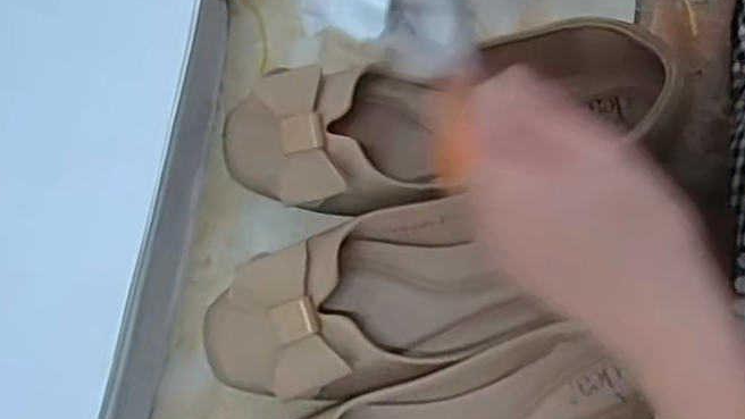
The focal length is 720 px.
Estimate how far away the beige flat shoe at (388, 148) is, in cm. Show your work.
Edge pixels: (224, 159), (677, 80)
Real span across the line of sight ≈ 25.5 cm
Apparent span = sqrt((677 - 224)^2 + (159 - 80)^2) = 460 px
Distance from the camera = focal length * real span / apparent span = 720 * 25.5 / 460 = 39.9 cm
